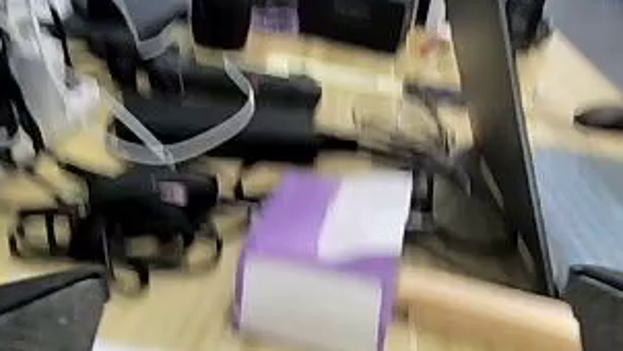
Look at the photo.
**Question:** What does the purple tissue box measure across, in cm? Return JSON.
**Answer:** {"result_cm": 9.4}

**Question:** Depth of the laptop near (578, 211) from the viewer, in cm? Return JSON.
**Answer:** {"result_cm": 63.0}

